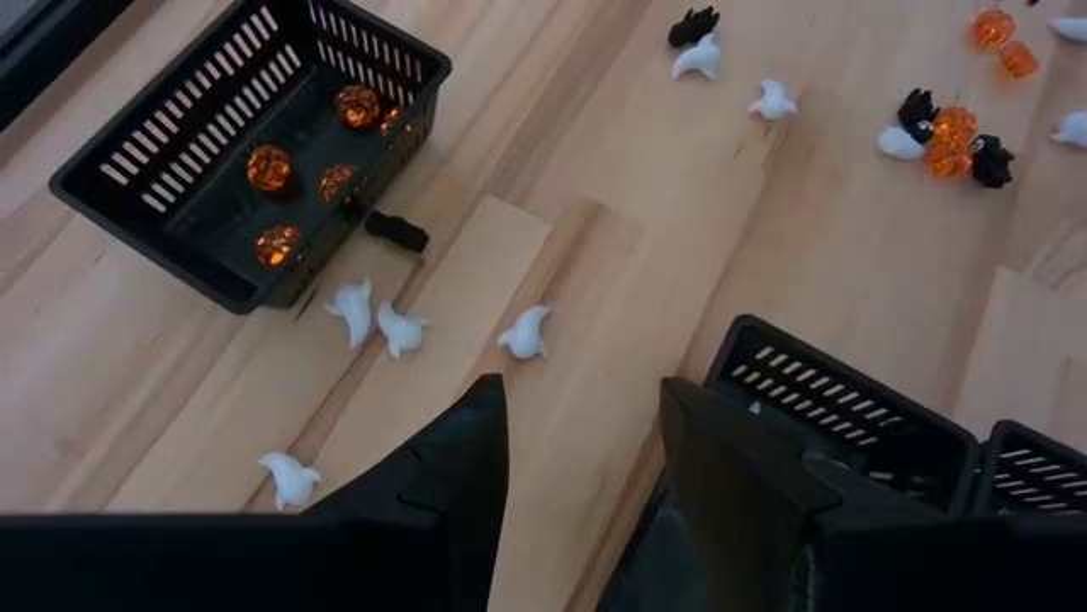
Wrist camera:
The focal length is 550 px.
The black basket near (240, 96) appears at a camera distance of 29 centimeters.
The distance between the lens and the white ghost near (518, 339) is 27 centimeters.
